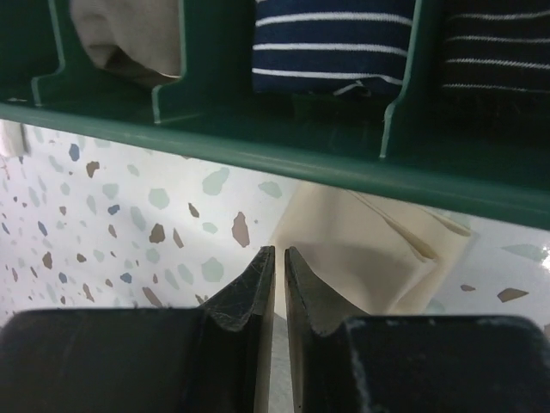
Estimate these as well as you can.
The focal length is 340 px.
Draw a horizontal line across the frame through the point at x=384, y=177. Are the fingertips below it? yes
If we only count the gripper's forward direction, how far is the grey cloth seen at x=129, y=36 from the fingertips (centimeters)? 2.0
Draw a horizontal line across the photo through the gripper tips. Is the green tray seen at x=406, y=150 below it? no
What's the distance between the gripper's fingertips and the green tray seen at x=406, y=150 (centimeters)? 9.2
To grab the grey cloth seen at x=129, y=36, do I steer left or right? left
